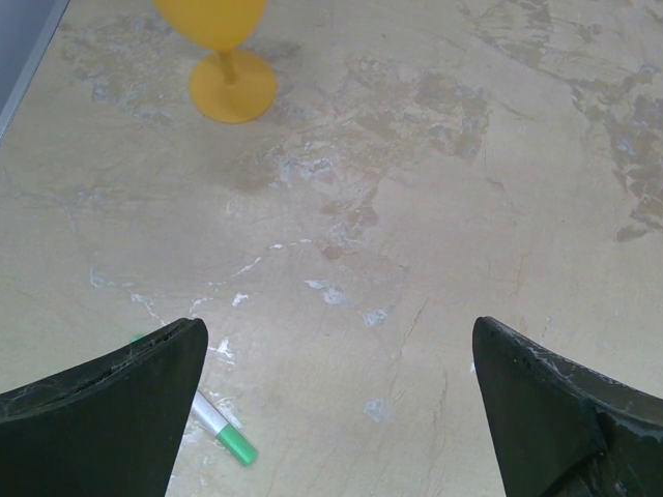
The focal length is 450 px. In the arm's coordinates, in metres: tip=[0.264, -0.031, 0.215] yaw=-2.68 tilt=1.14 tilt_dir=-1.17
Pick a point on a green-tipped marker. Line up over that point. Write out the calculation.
Green-tipped marker: pixel (203, 409)
Spot straight below the gripper: (315, 365)
Offset right in the picture: about -0.079 m
Offset up in the picture: about -0.032 m
Picture right, in the arm's axes = (cos(yaw), sin(yaw)) = (cos(-2.68), sin(-2.68)) = (-0.895, -0.445)
Picture up, in the arm's axes = (-sin(yaw), cos(yaw)) = (0.445, -0.895)
Move = offset right * picture right + offset up * picture up = -0.079 * (-0.895, -0.445) + (-0.032) * (0.445, -0.895) = (0.056, 0.064) m
New position = tip + move = (0.264, -0.031) + (0.056, 0.064) = (0.320, 0.033) m
Length of the move = sqrt(0.056^2 + 0.064^2) = 0.085 m
Lined up before moving (within 0.02 m)? 0.085 >= 0.02, so no
